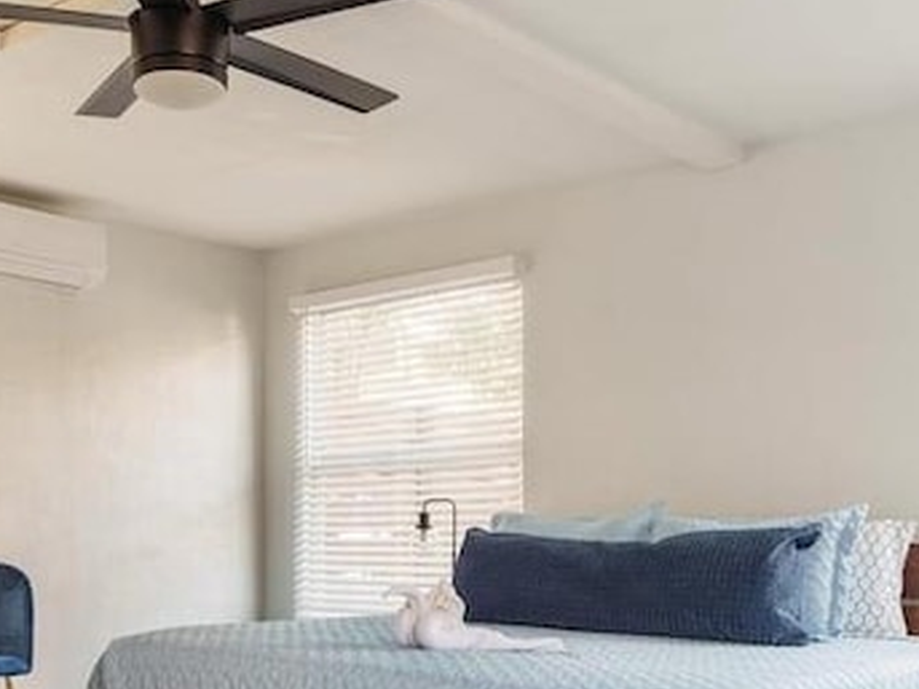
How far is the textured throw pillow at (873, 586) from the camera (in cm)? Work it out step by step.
Edge pixels: (883, 519), (873, 638)
Real size: about 38.6 cm
Size in the image = sqrt((883 - 873)^2 + (638 - 519)^2) = 119 px
Focal length: about 1190 px
Depth = focal length * real size / size in the image = 1190 * 38.6 / 119 = 386.0 cm
